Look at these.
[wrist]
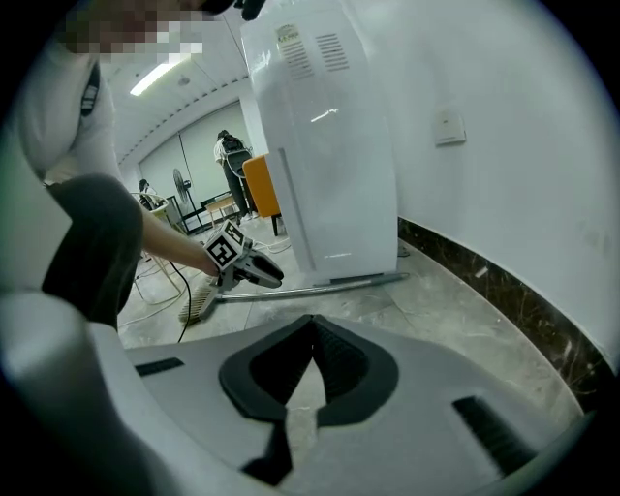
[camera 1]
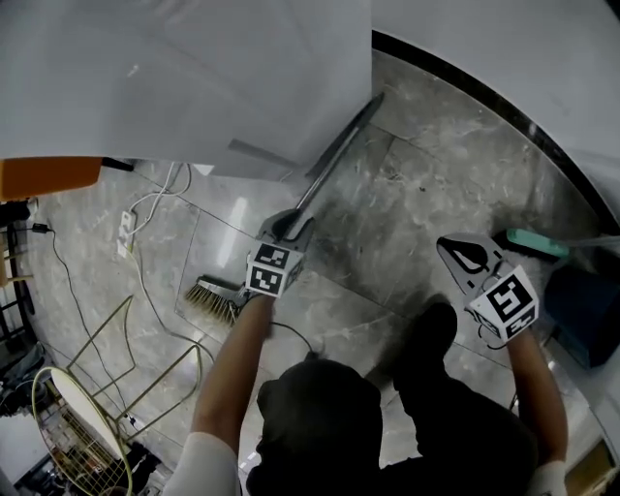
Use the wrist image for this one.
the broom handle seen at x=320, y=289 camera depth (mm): 430
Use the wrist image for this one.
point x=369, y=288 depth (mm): 390
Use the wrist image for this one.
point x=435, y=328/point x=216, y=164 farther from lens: point x=216, y=164
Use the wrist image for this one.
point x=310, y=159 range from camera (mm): 298
